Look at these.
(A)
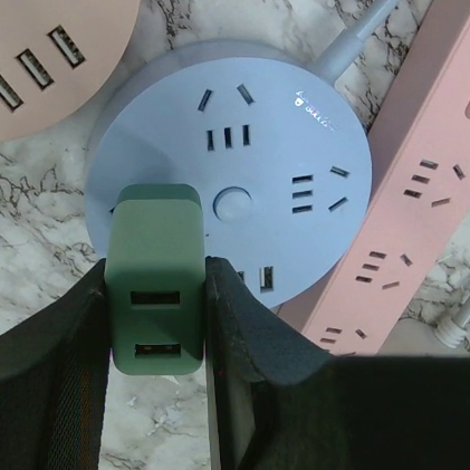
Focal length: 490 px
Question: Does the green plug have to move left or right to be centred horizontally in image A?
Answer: right

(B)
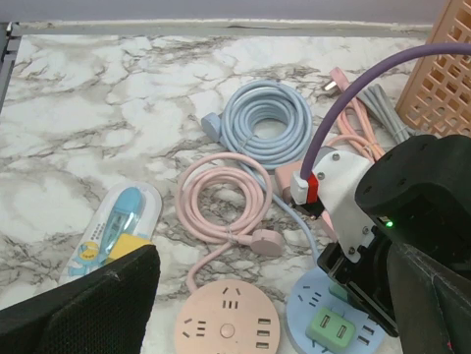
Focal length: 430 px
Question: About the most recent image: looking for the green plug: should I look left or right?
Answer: right

